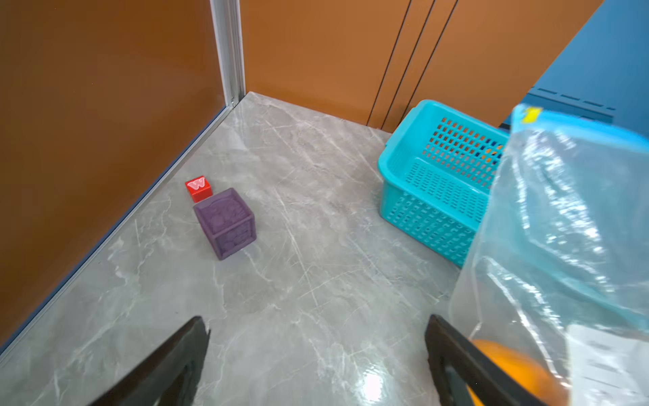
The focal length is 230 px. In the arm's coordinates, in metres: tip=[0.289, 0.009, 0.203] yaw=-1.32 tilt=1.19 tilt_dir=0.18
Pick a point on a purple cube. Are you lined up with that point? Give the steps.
Purple cube: pixel (226, 217)
Spot straight below the gripper: (284, 377)
Offset right in the image ≈ -0.088 m
Offset up in the image ≈ 0.143 m
Image right, in the arm's axes = (cos(yaw), sin(yaw)) = (cos(-1.32), sin(-1.32)) = (0.248, -0.969)
Image up, in the arm's axes = (-sin(yaw), cos(yaw)) = (0.969, 0.248)
Move = offset right × image right + offset up × image up = -0.088 × (0.248, -0.969) + 0.143 × (0.969, 0.248) = (0.117, 0.121) m
New position = tip + move = (0.289, 0.009) + (0.117, 0.121) = (0.406, 0.130) m
Length of the move = √(0.117² + 0.121²) = 0.168 m
Lined up (within 0.02 m)? 0.168 ≥ 0.02, so no
